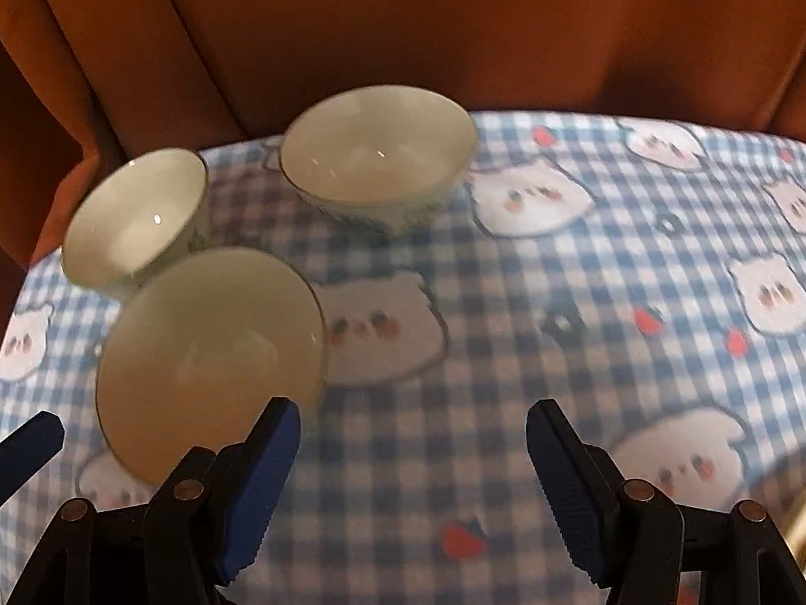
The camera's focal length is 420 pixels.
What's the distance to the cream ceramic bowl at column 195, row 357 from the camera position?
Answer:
0.214 m
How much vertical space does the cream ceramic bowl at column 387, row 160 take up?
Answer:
0.071 m
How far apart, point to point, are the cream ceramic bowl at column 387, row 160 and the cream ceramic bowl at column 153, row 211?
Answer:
0.186 m
